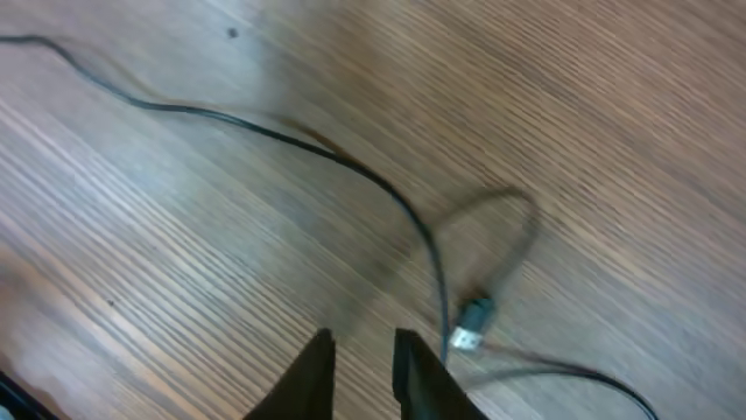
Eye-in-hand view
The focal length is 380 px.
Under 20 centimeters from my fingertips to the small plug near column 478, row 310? yes
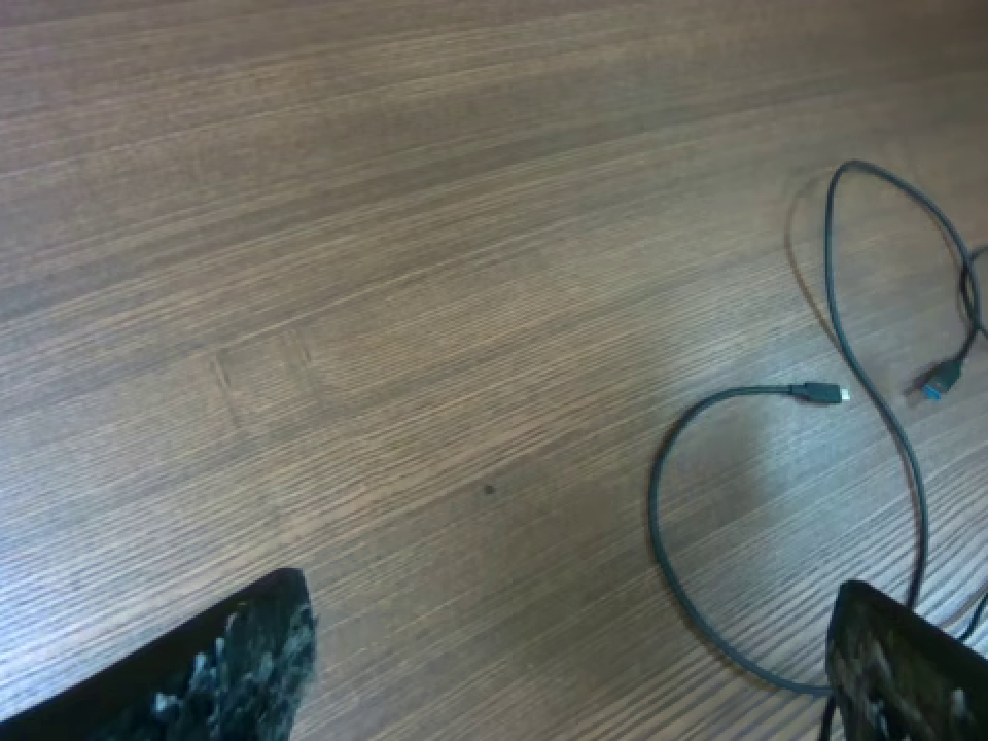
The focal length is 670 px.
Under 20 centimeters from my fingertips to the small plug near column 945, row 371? no
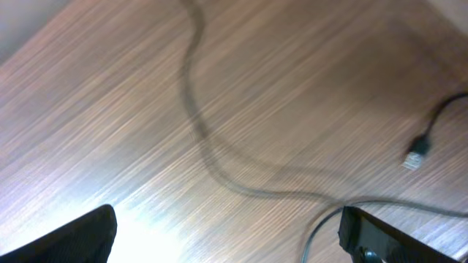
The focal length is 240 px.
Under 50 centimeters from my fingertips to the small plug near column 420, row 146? yes
